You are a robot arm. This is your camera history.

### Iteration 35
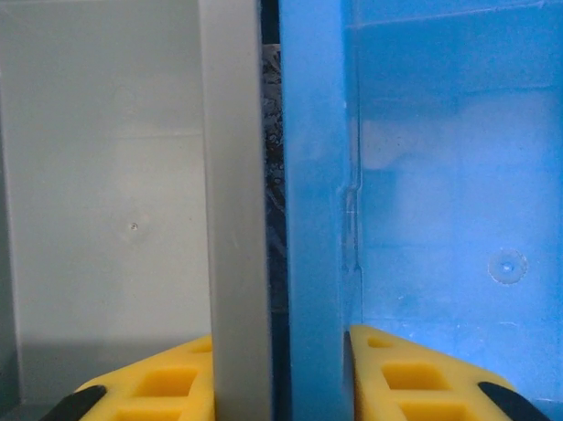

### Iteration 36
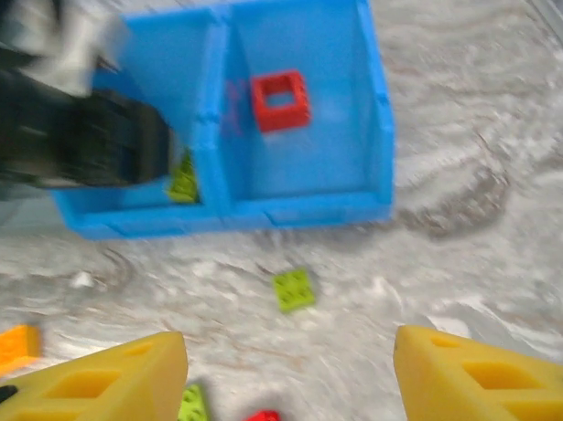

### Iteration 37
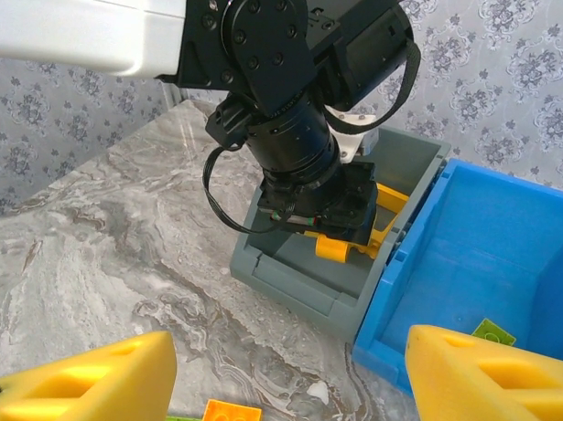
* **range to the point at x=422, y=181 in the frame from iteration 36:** 0.37 metres
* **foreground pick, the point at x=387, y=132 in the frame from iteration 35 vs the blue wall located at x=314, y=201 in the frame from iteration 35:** the blue wall located at x=314, y=201 in the frame from iteration 35
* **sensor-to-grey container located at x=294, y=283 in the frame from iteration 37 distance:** 0.36 metres
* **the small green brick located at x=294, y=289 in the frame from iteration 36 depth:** 0.32 metres
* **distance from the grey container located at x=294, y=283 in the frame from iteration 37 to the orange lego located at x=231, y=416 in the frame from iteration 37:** 0.13 metres
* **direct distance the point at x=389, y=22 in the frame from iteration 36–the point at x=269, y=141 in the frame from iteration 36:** 0.26 metres
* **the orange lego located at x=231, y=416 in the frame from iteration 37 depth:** 0.30 metres
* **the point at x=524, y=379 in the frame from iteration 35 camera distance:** 0.15 metres
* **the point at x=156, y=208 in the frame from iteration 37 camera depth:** 0.53 metres
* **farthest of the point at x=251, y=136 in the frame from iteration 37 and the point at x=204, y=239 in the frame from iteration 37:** the point at x=204, y=239 in the frame from iteration 37
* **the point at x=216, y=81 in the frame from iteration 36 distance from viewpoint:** 0.32 metres
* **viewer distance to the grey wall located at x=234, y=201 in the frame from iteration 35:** 0.07 metres
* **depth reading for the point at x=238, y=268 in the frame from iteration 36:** 0.35 metres
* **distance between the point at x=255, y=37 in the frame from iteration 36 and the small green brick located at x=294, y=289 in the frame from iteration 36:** 0.29 metres
